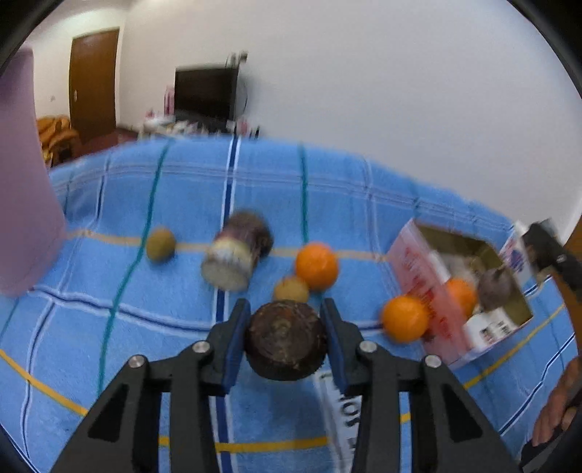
### how far away is pixel (164,79) from the camera in this shot
[A] 65 inches [B] 120 inches [C] 222 inches
[A]

### how far away is pixel (362,75) from the camera in this shot
[A] 55 inches [B] 35 inches
[B]

### how far away is pixel (358,318) from the camera in this shot
[A] 2 inches [B] 6 inches [C] 1 inch [D] 4 inches
[B]

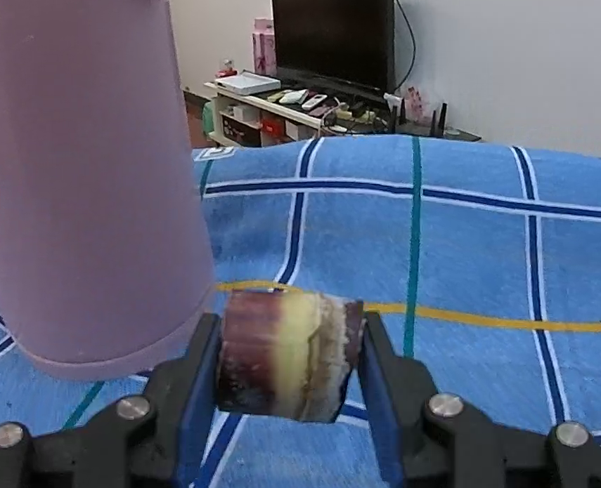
### how far away is pixel (255,462) from the camera in this shot
[A] 18 inches [B] 6 inches [C] 11 inches
[B]

### how far away is pixel (185,208) from the camera in this shot
[A] 5 inches [B] 9 inches
[B]

### how far away is pixel (570,12) from the camera in this shot
[A] 39 inches [B] 59 inches
[A]

